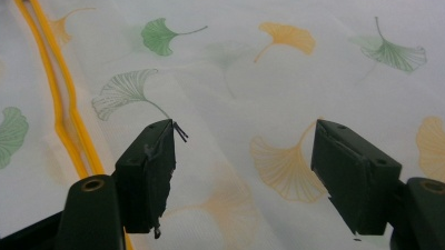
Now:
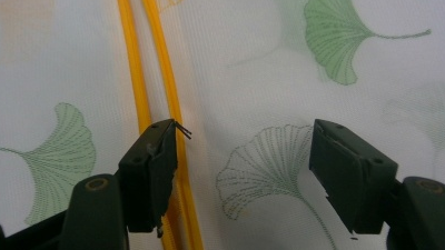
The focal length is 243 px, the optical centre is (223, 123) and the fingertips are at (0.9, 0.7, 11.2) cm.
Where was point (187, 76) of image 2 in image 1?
[80, 76]
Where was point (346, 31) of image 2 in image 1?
[164, 36]
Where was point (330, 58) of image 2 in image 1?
[157, 47]
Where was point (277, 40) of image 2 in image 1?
[129, 50]
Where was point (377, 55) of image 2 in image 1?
[182, 41]
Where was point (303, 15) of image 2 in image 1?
[140, 35]
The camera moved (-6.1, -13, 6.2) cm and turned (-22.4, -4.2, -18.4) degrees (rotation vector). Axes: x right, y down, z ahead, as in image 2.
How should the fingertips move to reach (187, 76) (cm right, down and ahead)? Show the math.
Match in image 1: (80, 76)
Lens distortion: small
With the camera's turn undone = (80, 76) rotated by (22.4, 4.2, 18.4) degrees = (118, -82)
Shift in y = -82 − 76 = -158 px
Pixels from centre = -82 − 123 = -205 px
Depth = (focal length × move down − pixels from centre × move ahead) / shift = (243 × (-13) − (-205) × 6.2) / (-158) = (-3159 − (-1271)) / (-158) = -1888 / (-158) = 11.9 cm
Right of the camera = (x − centre x) × depth / focal length = (187 − 223) × 11.9 / 243 = -1.8 cm
Down from the camera = (y − centre y) × depth / focal length = (76 − 123) × 11.9 / 243 = -2.3 cm
Offset = (right, down, depth) − fingertips = (-1.8, -2.3, 11.9) − (0.9, 0.7, 11.2) = (-2.7, -3.0, 0.7) cm
Between the fingers? no
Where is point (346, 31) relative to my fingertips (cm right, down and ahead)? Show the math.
Match in image 1: (164, 36)
Lens distortion: small
With the camera's turn undone = (164, 36) rotated by (22.4, 4.2, 18.4) degrees = (225, -110)
Shift in y = -110 − 31 = -141 px
Pixels from centre = -110 − 123 = -233 px
Depth = (focal length × move down − pixels from centre × move ahead) / shift = (243 × (-13) − (-233) × 6.2) / (-141) = (-3159 − (-1444.6)) / (-141) = -1714.4 / (-141) = 12.2 cm
Right of the camera = (x − centre x) × depth / focal length = (346 − 223) × 12.2 / 243 = 6.2 cm
Down from the camera = (y − centre y) × depth / focal length = (31 − 123) × 12.2 / 243 = -4.6 cm
Offset = (right, down, depth) − fingertips = (6.2, -4.6, 12.2) − (0.9, 0.7, 11.2) = (5.3, -5.3, 1.0) cm
Between the fingers? no
